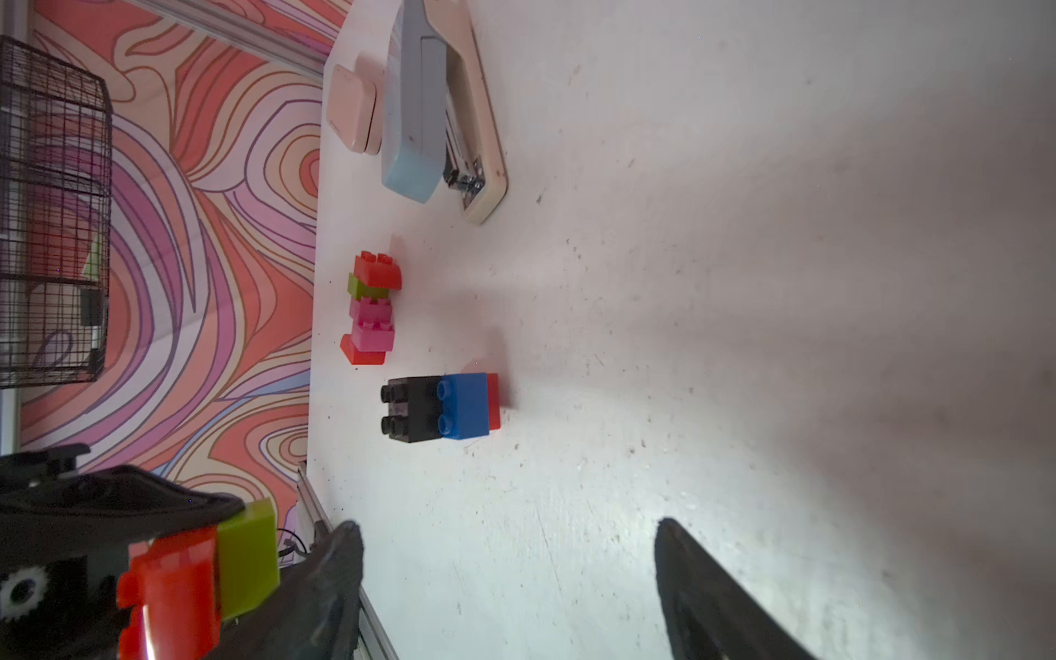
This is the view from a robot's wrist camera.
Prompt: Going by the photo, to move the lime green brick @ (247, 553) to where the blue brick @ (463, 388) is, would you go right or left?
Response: Right.

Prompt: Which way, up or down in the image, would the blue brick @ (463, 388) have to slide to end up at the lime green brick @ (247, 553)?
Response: Down.

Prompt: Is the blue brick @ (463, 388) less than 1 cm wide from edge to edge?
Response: No.

